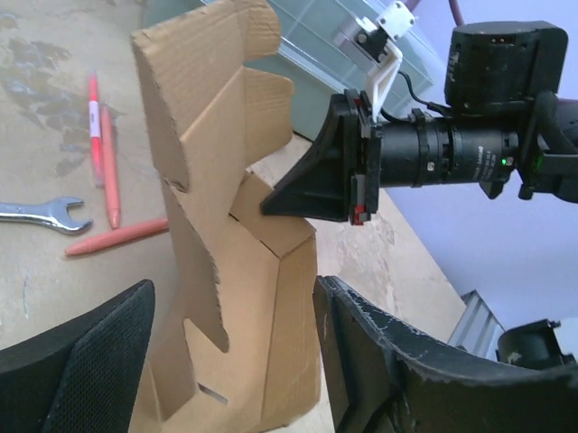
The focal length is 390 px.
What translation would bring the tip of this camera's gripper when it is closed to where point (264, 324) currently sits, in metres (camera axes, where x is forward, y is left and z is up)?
(0.182, 0.003, -0.066)

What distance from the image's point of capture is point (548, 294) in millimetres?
696

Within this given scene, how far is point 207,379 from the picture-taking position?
0.26 metres

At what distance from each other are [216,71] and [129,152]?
8.34 inches

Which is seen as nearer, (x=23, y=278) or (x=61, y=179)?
(x=23, y=278)

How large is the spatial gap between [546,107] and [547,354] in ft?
0.92

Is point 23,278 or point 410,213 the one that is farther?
point 410,213

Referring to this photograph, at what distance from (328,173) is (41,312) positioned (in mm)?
240

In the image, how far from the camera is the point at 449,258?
0.78 meters

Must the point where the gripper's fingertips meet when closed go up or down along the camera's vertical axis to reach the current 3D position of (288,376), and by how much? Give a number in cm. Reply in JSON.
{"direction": "down", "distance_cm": 9.0}

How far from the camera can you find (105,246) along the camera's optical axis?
0.30 metres

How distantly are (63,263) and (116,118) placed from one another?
0.592ft

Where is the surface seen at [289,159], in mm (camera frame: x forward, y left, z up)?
(583, 1, 86)

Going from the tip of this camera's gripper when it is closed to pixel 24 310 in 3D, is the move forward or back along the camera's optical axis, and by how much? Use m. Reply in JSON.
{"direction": "forward", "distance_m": 0.094}

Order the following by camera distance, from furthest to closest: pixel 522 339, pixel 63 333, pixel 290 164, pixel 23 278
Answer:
pixel 290 164 → pixel 522 339 → pixel 23 278 → pixel 63 333

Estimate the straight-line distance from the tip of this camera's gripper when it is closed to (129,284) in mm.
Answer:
191

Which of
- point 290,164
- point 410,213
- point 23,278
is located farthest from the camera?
point 410,213

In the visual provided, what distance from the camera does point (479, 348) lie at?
25.31 inches

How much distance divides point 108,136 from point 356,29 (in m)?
0.24

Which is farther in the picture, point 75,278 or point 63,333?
point 75,278

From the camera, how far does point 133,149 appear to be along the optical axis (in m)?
0.38

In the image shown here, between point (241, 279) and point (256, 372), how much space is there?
0.08 metres

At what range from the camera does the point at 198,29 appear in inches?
6.73

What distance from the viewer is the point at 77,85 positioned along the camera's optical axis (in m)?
0.38

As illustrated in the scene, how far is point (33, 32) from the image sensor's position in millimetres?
379

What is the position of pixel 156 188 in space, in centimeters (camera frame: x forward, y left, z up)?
(37.6, 13.2, 2.8)

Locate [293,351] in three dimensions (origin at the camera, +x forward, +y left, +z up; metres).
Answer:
(0.294, -0.002, -0.102)
